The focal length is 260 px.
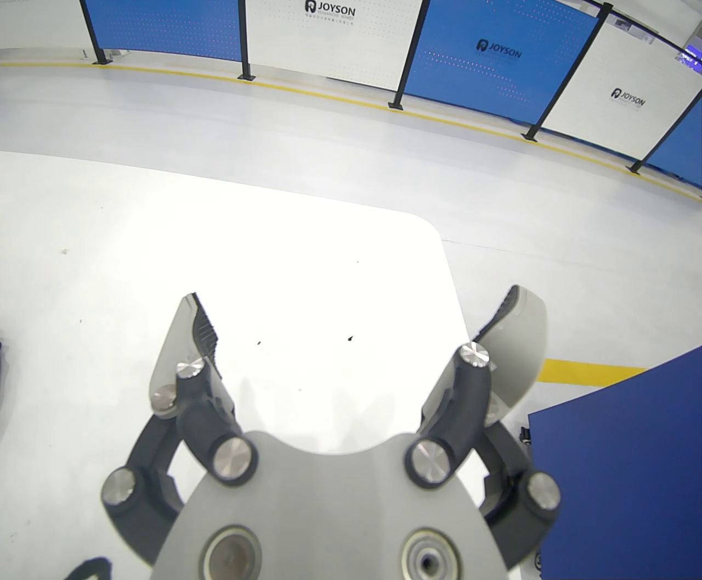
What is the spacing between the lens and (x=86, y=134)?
1.586 m

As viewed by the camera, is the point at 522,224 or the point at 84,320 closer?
the point at 84,320

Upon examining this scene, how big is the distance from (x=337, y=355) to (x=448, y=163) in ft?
6.942

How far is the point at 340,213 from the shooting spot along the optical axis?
40.2 cm

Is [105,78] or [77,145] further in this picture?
[105,78]

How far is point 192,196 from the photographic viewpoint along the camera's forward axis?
1.234 feet

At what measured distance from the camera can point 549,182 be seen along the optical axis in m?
2.029

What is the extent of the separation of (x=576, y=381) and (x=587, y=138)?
299.9 centimetres

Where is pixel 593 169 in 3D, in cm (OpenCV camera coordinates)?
(257.2, -114.3, 240.6)

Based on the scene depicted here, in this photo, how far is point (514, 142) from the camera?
7.997 ft

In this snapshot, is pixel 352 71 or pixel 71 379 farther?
pixel 352 71

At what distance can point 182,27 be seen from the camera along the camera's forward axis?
7.028 feet

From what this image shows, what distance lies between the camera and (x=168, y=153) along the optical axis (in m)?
1.548

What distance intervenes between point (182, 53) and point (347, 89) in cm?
155.3

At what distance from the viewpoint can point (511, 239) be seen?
1.491 metres

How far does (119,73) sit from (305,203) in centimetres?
320.2

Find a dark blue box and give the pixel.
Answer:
[619,466]

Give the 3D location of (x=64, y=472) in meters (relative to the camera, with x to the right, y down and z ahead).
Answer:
(-0.195, 0.136, 0.176)
